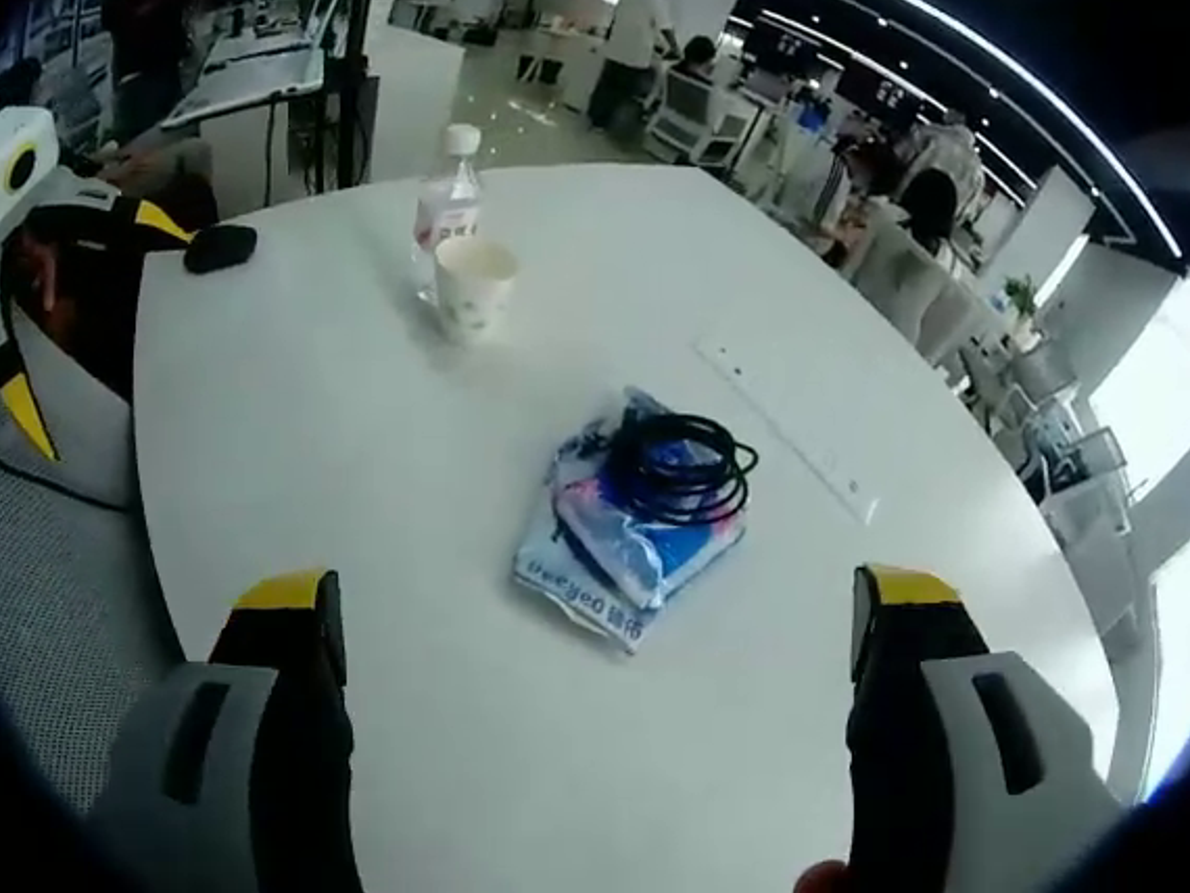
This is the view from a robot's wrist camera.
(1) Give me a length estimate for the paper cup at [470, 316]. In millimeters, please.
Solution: Maybe 93 millimeters.
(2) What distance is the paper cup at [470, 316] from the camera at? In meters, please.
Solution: Close to 0.356 meters.
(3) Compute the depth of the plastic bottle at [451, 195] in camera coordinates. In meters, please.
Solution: Maybe 0.333 meters.
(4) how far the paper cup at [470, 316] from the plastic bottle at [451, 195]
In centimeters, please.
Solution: Close to 10.6 centimeters.
